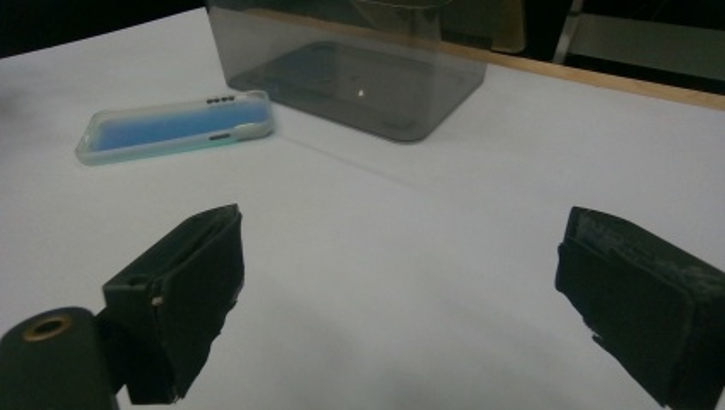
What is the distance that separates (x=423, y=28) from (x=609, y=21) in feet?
5.233

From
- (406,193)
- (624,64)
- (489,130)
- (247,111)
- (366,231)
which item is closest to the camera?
(366,231)

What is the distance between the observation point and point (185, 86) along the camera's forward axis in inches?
14.96

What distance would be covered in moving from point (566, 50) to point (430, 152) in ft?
5.168

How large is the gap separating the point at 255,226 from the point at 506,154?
187 millimetres

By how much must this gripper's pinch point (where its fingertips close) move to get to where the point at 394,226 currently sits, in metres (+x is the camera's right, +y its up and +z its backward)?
(0.010, -0.007, -0.110)

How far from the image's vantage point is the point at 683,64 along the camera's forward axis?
4.617 feet

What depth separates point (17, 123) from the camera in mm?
323

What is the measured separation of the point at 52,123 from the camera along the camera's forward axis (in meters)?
0.322

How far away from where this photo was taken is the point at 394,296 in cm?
18.5

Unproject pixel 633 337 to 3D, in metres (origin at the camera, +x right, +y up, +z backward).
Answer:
(0.051, -0.025, -0.069)

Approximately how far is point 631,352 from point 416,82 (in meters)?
0.218

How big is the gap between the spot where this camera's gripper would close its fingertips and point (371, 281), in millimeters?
87

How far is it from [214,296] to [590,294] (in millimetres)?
79

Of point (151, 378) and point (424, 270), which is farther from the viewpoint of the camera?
point (424, 270)

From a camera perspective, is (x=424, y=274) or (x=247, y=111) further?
(x=247, y=111)

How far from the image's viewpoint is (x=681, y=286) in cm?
6.1

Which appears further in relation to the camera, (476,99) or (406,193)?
(476,99)

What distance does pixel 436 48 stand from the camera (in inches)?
9.75

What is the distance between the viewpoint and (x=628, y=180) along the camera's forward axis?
252 millimetres

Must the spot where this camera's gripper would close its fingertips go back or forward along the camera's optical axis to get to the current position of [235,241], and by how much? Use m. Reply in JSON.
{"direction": "back", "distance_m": 0.028}

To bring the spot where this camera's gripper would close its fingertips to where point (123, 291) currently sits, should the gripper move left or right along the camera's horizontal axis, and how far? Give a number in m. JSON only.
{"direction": "left", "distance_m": 0.046}

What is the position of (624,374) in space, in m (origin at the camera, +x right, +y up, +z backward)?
(0.110, -0.071, -0.154)

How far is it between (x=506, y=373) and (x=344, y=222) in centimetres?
11.6

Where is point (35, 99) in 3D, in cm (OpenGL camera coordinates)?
(-31.7, 10.1, -35.8)

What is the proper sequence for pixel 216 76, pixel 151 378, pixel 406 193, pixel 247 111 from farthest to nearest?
pixel 216 76, pixel 247 111, pixel 406 193, pixel 151 378

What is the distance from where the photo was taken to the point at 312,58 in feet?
0.952
